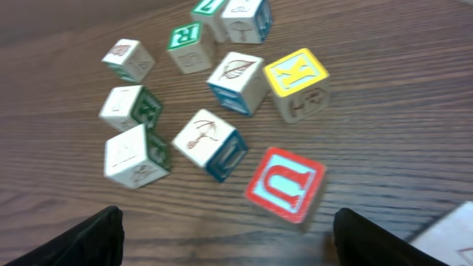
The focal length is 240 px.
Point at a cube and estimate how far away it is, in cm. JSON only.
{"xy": [209, 141], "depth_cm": 14.0}
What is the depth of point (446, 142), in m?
0.125
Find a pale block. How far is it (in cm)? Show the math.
Pixel: (137, 163)
Edge pixels: (104, 172), (166, 144)
Size in the image = √((166 - 104)² + (172 - 144)²) = 68 px
Actual size ≈ 4.6 cm
Depth = focal length × actual size / size in the image = 240 × 4.6 / 68 = 16.2 cm
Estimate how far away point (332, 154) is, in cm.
14.2
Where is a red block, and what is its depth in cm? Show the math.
Pixel: (284, 189)
Edge pixels: (274, 214), (304, 158)
Size in the image = √((304 - 274)² + (214 - 158)²) = 64 px
Actual size ≈ 3.0 cm
Depth = focal length × actual size / size in the image = 240 × 3.0 / 64 = 11.2 cm
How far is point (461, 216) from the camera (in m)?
0.085
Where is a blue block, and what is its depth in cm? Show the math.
Pixel: (230, 154)
Edge pixels: (212, 175), (242, 139)
Size in the image = √((242 - 212)² + (175 - 139)²) = 47 px
Actual size ≈ 2.9 cm
Depth = focal length × actual size / size in the image = 240 × 2.9 / 47 = 14.8 cm
